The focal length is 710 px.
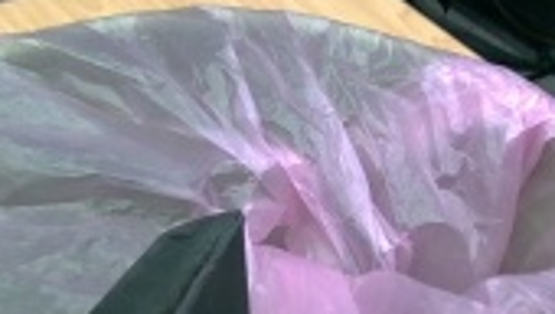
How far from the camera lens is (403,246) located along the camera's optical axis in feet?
0.63

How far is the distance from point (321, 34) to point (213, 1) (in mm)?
427

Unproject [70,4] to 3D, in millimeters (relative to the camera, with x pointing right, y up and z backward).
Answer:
(-161, 120, -618)

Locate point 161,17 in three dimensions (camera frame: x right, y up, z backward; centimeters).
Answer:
(-3.3, 4.1, -22.7)

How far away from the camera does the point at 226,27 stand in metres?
0.23

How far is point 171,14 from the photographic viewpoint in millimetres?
230

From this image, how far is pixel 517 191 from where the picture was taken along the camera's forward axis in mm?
202

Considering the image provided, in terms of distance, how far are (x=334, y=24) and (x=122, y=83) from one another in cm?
6.8

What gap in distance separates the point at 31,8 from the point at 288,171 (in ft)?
1.53

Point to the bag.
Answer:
[210, 171]

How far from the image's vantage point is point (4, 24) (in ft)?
1.93

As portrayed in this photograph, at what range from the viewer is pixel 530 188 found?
20.2 cm

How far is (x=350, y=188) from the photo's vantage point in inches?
7.83

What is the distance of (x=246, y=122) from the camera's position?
208 millimetres
